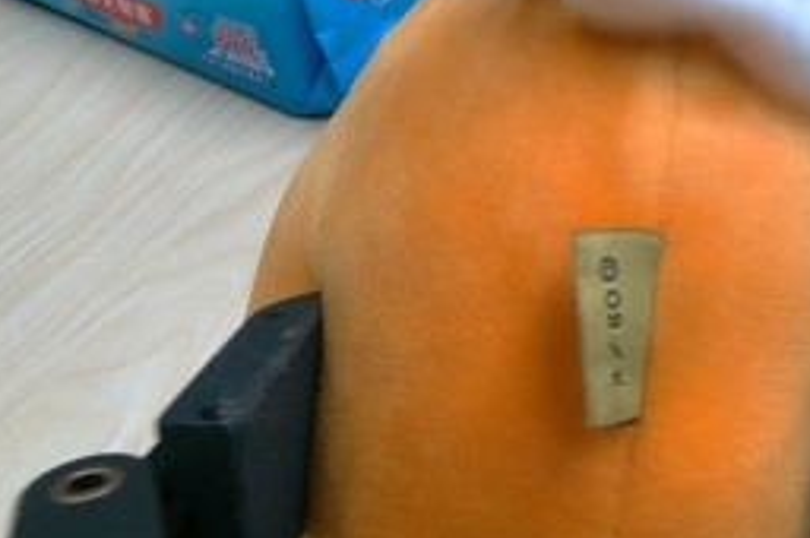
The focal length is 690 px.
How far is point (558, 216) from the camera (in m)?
0.073
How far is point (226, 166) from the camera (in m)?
0.251
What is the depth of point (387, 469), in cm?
7.7
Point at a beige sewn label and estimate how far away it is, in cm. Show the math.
Position in the image: (618, 327)
Opposite edges: (618, 229), (618, 422)
Size in pixels = 422 − 229 = 193 px
Actual size ≈ 2.0 cm
Depth = focal length × actual size ÷ size in pixels = 690 × 2.0 ÷ 193 = 7.2 cm
